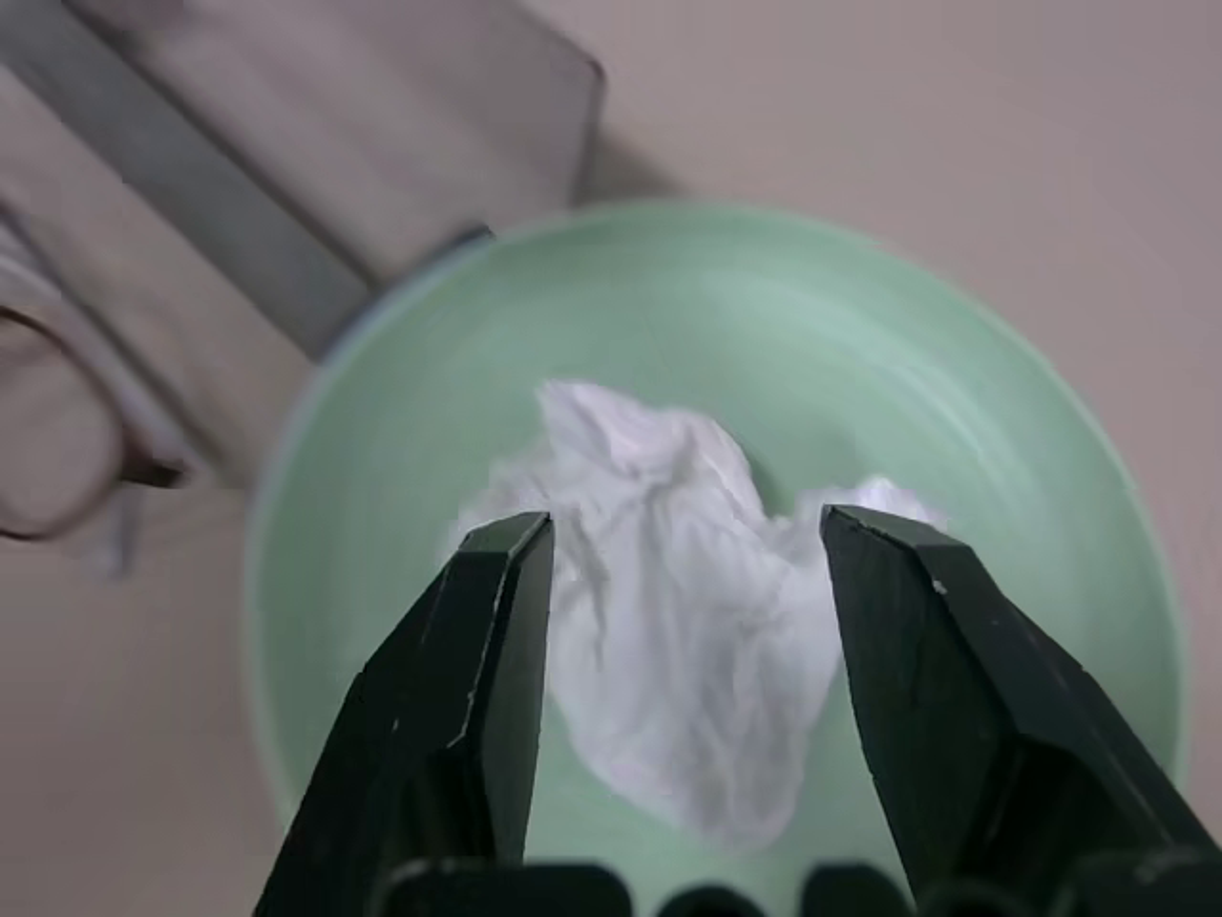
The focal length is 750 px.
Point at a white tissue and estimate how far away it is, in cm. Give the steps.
Location: (694, 635)
Endpoints: (581, 755), (735, 444)
Apparent size = √((735 − 581)² + (755 − 444)²) = 347 px
Real size ≈ 7.6 cm
Distance from the camera = focal length × real size / apparent size = 750 × 7.6 / 347 = 16.4 cm
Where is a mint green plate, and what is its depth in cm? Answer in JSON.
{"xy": [842, 362], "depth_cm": 19.1}
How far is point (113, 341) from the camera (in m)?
0.18
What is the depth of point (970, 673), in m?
0.07
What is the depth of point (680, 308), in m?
0.20
